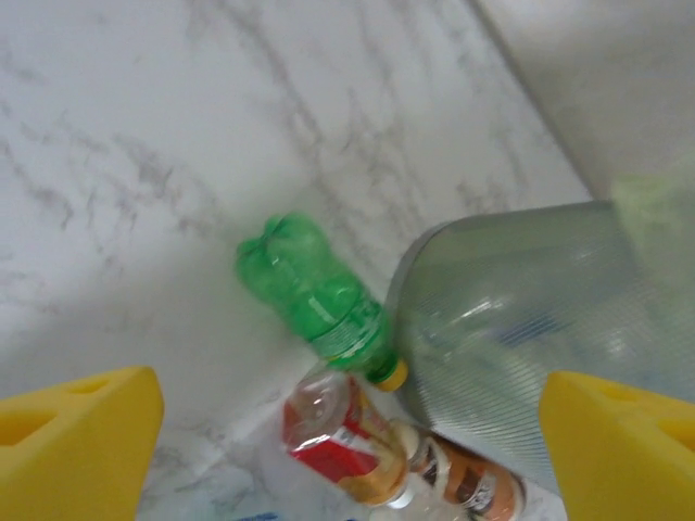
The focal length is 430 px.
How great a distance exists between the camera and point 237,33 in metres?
0.29

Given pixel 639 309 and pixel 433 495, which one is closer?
pixel 639 309

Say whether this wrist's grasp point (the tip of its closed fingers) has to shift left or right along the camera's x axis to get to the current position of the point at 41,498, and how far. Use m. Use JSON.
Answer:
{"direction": "left", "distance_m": 0.045}

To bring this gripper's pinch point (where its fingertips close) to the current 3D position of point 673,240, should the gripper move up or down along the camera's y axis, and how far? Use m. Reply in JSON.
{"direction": "up", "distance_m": 0.039}

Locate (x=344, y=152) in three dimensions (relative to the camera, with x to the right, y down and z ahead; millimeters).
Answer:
(-1, -87, 350)

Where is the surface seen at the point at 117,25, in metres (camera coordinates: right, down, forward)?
(-0.135, -0.138, 0.249)

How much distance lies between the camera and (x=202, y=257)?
0.28 m

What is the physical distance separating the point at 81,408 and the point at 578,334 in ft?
0.80

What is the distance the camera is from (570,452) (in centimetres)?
8.2

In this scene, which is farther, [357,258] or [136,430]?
[357,258]

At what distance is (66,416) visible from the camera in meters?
0.07

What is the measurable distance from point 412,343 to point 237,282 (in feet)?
0.48

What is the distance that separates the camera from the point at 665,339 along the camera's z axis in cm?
19.9

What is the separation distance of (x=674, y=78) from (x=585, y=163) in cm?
17.3

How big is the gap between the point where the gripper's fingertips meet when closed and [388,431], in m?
0.24

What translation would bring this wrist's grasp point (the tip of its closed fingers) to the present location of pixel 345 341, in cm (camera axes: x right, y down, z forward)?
(-0.1, 2.5, 18.7)

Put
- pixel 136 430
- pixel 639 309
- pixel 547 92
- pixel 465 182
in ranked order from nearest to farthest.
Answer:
1. pixel 136 430
2. pixel 639 309
3. pixel 465 182
4. pixel 547 92

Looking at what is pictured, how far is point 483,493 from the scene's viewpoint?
37.7cm

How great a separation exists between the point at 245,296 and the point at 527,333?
0.618ft

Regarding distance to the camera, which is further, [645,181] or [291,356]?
[291,356]

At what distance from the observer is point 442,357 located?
318 millimetres

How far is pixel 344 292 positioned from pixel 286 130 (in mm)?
131

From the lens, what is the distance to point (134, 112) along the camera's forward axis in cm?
25.6

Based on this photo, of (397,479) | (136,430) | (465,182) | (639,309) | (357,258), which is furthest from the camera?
(465,182)

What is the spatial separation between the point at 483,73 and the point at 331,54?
8.03 inches

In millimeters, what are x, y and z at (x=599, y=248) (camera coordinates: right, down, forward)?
(150, -6, 250)

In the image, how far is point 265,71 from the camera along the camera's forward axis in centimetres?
30.6
